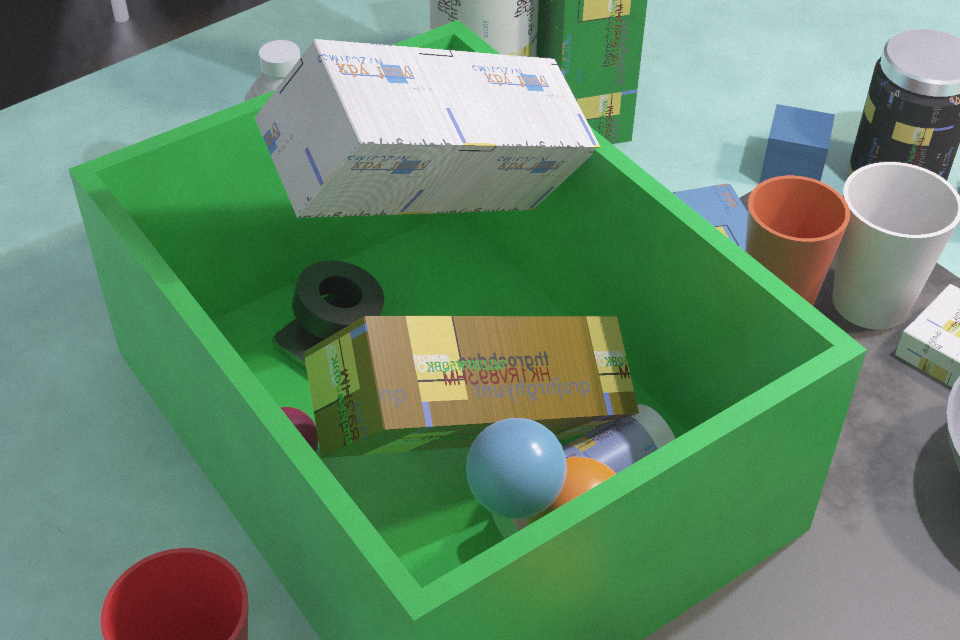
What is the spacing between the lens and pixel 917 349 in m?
0.942

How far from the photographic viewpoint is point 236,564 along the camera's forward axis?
0.832 metres

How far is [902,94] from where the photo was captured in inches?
39.58

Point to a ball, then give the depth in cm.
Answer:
(516,468), 71.6 cm

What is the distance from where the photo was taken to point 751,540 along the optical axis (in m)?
0.803

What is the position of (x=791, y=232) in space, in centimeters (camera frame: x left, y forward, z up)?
(-22.9, 96.8, 6.4)

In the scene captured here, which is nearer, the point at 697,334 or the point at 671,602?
the point at 671,602

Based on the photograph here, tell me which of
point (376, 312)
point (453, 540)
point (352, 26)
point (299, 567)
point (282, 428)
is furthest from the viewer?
point (352, 26)

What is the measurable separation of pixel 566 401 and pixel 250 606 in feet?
0.760

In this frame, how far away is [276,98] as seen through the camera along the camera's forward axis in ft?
2.520

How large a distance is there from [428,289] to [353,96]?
0.945ft

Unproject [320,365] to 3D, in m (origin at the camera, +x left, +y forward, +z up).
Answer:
(0.094, 0.773, -0.027)

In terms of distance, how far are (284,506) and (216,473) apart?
133 millimetres

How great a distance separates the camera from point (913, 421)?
917 mm

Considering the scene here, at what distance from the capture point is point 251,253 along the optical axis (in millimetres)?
959

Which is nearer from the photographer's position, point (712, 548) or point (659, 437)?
point (712, 548)

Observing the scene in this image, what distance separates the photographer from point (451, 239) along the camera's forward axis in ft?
3.415

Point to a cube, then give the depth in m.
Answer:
(797, 143), 1.057 m

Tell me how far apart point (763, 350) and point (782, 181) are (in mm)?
194
